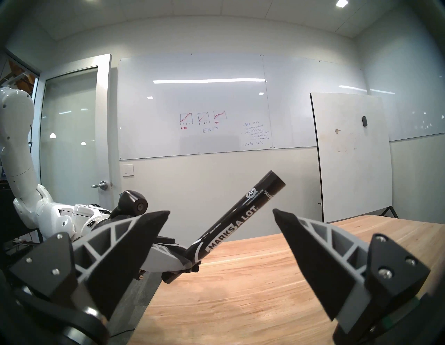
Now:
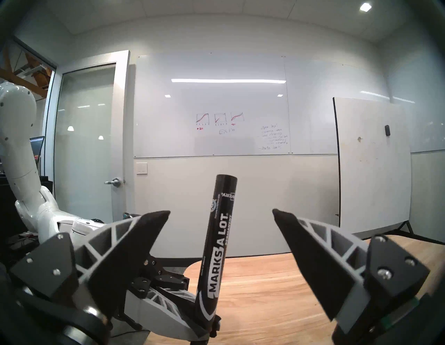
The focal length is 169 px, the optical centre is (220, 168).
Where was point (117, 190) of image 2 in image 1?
[105, 193]
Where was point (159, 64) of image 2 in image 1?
[140, 66]
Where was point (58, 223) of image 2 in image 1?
[60, 210]
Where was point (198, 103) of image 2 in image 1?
[181, 103]
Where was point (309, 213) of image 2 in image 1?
[294, 203]
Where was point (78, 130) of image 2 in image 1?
[62, 136]
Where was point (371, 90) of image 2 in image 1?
[348, 84]
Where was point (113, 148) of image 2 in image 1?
[98, 152]
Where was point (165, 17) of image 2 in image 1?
[145, 20]
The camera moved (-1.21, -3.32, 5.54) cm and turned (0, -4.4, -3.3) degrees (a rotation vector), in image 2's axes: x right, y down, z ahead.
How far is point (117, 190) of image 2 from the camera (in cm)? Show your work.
In image 1: (105, 193)
Lens distortion: too large to triangulate
Depth ≈ 170.3 cm
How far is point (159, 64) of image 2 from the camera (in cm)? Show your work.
In image 1: (140, 66)
Lens distortion: too large to triangulate
Depth ≈ 185.0 cm
